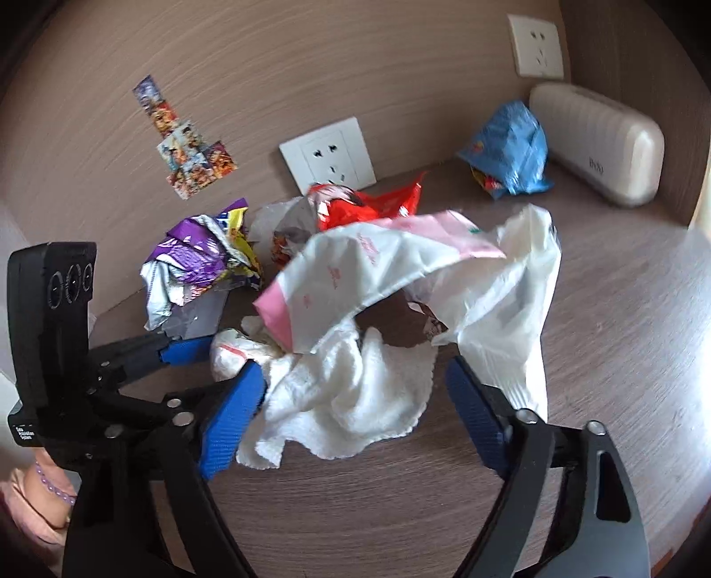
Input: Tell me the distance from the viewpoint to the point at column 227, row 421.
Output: 7.7 cm
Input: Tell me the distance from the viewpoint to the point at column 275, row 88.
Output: 21.0 cm
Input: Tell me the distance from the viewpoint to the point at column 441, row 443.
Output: 11.8 cm
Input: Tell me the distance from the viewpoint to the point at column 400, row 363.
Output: 13.4 cm
